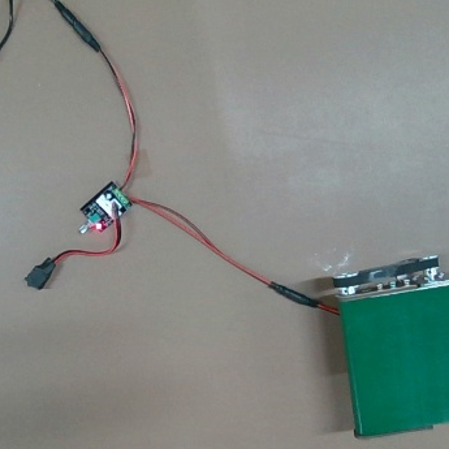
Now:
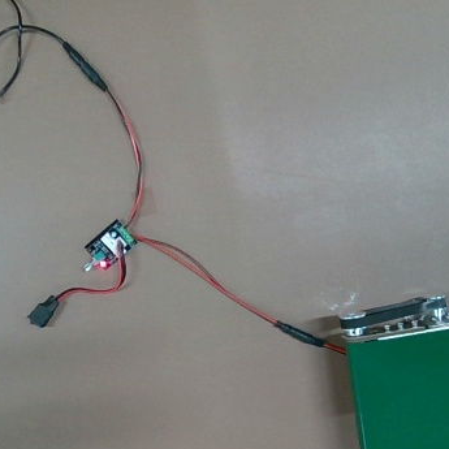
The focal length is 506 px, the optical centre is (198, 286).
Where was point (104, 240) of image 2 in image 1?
[99, 202]
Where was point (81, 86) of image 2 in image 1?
[74, 46]
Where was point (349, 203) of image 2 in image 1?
[343, 164]
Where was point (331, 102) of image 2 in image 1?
[325, 61]
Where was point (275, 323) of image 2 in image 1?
[269, 284]
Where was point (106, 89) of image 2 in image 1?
[99, 49]
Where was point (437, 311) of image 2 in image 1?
[430, 271]
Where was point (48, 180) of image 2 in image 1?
[43, 142]
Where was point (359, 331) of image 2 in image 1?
[352, 289]
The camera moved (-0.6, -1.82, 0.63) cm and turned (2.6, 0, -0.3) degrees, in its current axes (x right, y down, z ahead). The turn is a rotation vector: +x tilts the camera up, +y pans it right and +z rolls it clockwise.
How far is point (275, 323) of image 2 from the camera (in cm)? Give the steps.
In image 1: (269, 284)
Lens distortion: small
Corrected for the turn = (269, 284) rotated by (-2.6, 0, 0.3) degrees = (269, 307)
Parallax in y = 307 − 323 = -16 px
Pixels from centre = 307 − 286 = 21 px
Depth = (focal length × move down − pixels from centre × move ahead) / parallax = (506 × (-1.82) − 21 × 0.63) / (-16) = (-920.92 − 13.23) / (-16) = -934.15 / (-16) = 58.4 cm
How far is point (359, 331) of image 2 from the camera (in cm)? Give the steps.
In image 1: (352, 289)
Lens distortion: small
Corrected for the turn = (352, 289) rotated by (-2.6, 0, 0.3) degrees = (352, 313)
Parallax in y = 313 − 331 = -18 px
Pixels from centre = 313 − 286 = 27 px
Depth = (focal length × move down − pixels from centre × move ahead) / parallax = (506 × (-1.82) − 27 × 0.63) / (-18) = (-920.92 − 17.01) / (-18) = -937.93 / (-18) = 52.1 cm
